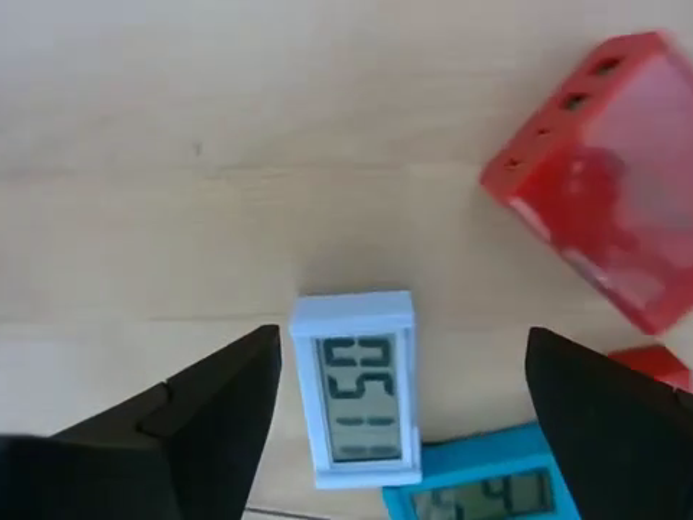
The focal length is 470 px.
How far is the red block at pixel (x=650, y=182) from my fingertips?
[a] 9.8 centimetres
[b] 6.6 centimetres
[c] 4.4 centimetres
b
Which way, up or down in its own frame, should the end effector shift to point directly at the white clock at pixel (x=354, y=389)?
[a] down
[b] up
a
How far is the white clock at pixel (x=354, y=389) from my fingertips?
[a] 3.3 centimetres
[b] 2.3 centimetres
a
